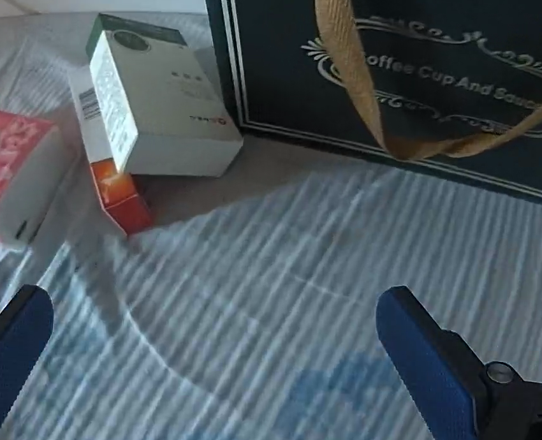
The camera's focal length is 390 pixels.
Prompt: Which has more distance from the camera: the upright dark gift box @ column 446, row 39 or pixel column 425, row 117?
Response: pixel column 425, row 117

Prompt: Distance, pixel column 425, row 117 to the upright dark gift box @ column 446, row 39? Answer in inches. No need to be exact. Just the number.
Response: 2

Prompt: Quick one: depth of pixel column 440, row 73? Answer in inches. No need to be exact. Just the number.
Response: 7

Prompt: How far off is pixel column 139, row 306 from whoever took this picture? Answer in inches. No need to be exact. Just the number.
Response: 9

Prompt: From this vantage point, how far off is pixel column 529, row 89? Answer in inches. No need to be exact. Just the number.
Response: 6

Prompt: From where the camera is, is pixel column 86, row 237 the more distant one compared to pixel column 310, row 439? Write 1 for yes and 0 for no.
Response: 1

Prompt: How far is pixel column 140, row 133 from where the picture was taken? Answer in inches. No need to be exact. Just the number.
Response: 8

